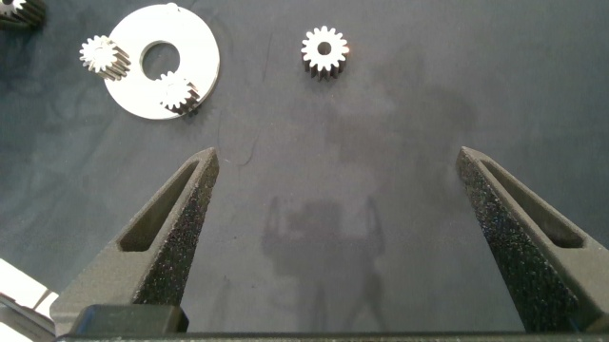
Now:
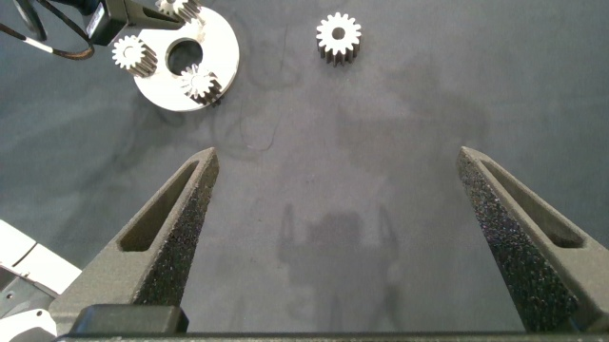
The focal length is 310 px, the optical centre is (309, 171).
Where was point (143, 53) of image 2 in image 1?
[114, 56]
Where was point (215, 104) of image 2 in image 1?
[192, 113]
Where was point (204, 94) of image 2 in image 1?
[179, 105]
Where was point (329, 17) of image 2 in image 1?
[316, 30]
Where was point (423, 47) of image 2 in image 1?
[411, 66]
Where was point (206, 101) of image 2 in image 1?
[181, 111]
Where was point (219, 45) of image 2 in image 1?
[198, 50]
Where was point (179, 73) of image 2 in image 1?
[154, 78]
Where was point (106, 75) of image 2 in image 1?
[72, 75]
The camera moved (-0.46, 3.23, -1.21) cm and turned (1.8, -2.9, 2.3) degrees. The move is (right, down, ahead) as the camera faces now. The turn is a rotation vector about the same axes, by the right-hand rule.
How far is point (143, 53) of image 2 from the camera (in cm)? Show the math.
Match in image 1: (114, 56)
Lens distortion: small
Without the rotation = (114, 56) rotated by (-1.8, 2.9, -2.3) degrees = (133, 77)
Shift in y = 77 - 53 = 24 px
Pixels from centre = 77 - 171 = -94 px
Depth = (focal length × move down - pixels from centre × move ahead) / shift = (310 × 3.23 - (-94) × (-1.21)) / 24 = (1001.3 - 113.74) / 24 = 887.56 / 24 = 37.0 cm
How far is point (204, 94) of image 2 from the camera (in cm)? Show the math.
Match in image 1: (179, 105)
Lens distortion: small
Without the rotation = (179, 105) rotated by (-1.8, 2.9, -2.3) degrees = (196, 121)
Shift in y = 121 - 94 = 27 px
Pixels from centre = 121 - 171 = -50 px
Depth = (focal length × move down - pixels from centre × move ahead) / shift = (310 × 3.23 - (-50) × (-1.21)) / 27 = (1001.3 - 60.5) / 27 = 940.8 / 27 = 34.8 cm
